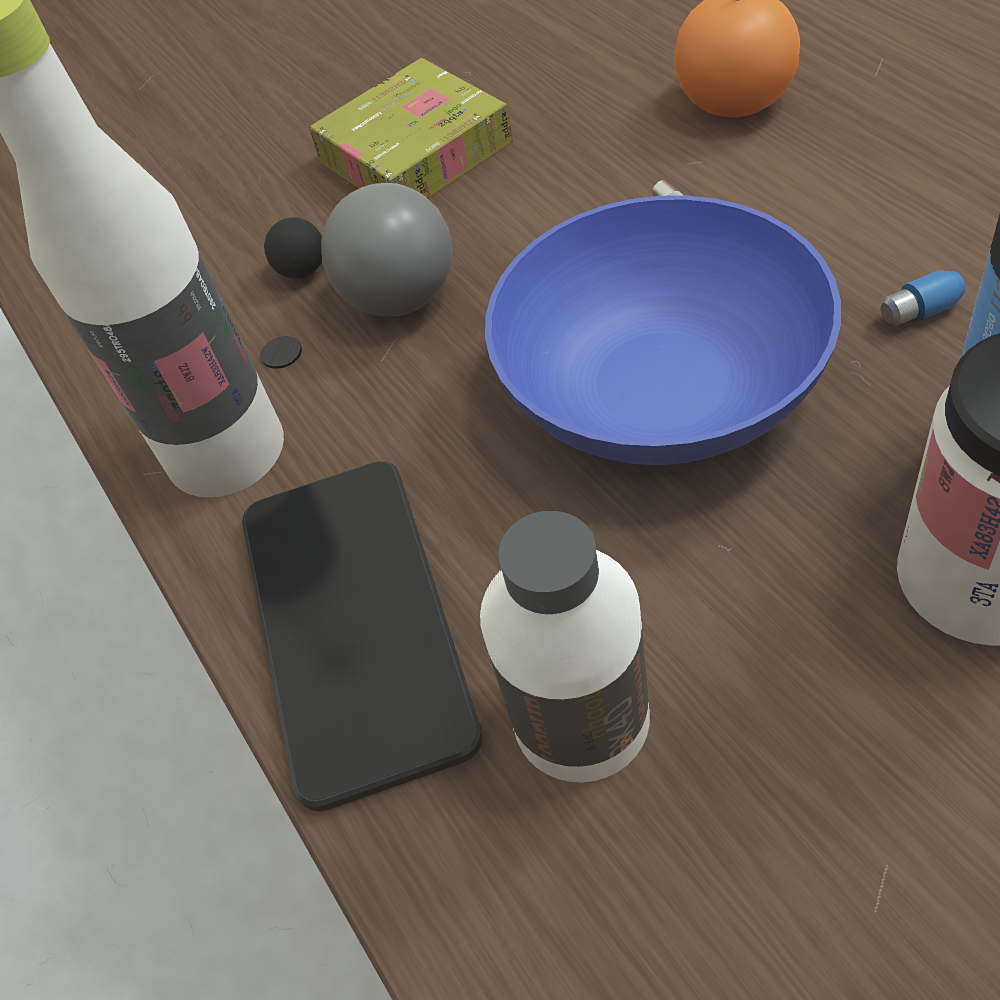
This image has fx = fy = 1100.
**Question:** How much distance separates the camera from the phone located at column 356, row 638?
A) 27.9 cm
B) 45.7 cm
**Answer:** B)

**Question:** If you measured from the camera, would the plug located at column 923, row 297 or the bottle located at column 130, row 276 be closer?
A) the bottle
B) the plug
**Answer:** A)

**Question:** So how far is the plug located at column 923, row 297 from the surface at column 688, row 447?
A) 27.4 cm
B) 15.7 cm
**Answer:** B)

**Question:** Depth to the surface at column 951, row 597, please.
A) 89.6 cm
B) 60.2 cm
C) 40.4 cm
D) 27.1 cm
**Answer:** C)

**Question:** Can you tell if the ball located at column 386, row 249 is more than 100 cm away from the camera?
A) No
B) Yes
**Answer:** A)

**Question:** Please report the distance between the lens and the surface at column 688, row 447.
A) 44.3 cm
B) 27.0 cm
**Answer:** A)

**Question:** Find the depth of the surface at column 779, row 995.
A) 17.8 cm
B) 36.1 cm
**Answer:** B)

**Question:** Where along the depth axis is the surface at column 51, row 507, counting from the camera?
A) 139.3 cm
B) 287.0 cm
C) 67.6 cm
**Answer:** A)

